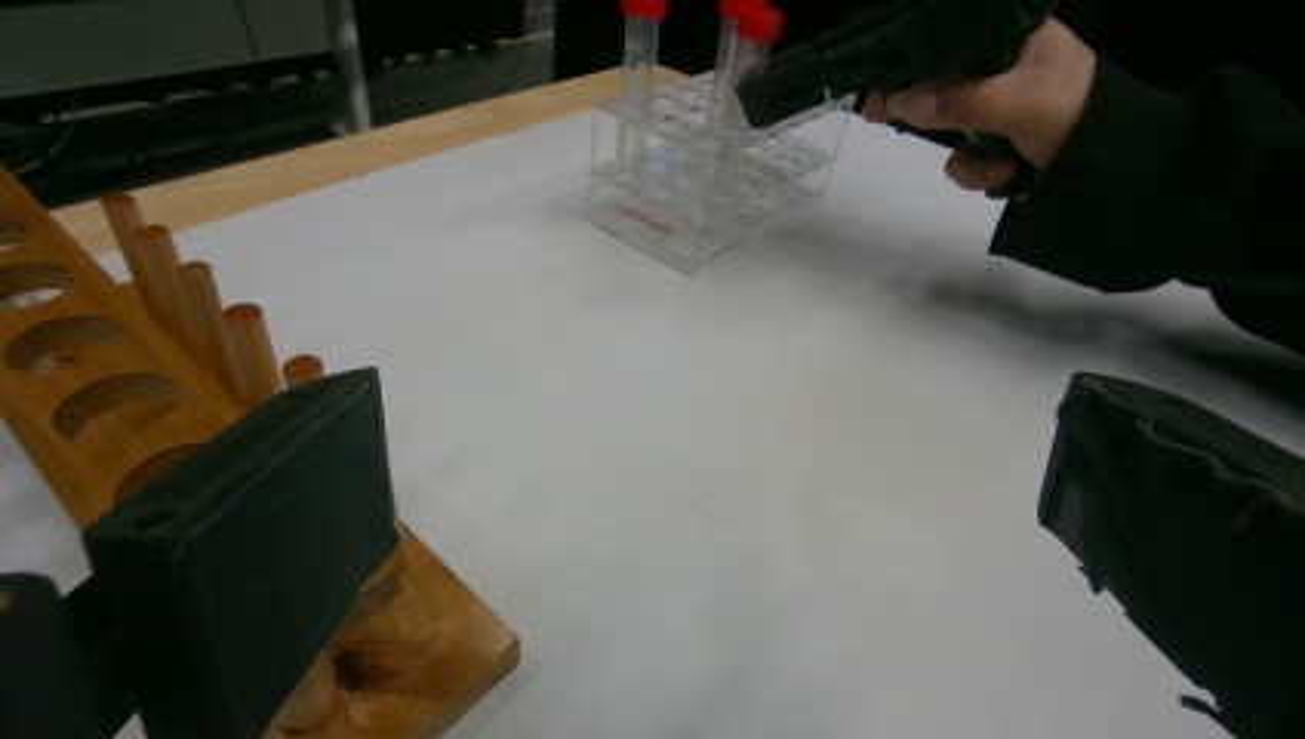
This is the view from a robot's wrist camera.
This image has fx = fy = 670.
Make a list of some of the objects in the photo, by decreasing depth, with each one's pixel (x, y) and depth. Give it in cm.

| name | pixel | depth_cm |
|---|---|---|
| clear plastic tube rack | [678, 173] | 36.3 |
| wooden test tube rack | [106, 386] | 14.9 |

